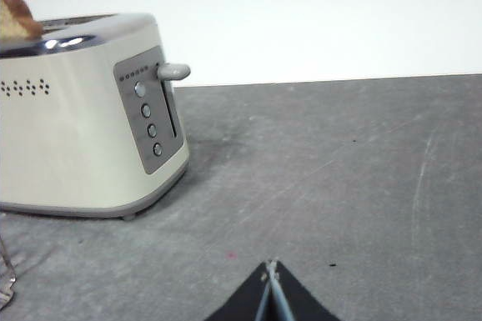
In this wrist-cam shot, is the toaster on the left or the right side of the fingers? Left
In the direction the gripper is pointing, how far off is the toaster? About 22.7cm
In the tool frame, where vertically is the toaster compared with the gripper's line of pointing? 1.2cm up
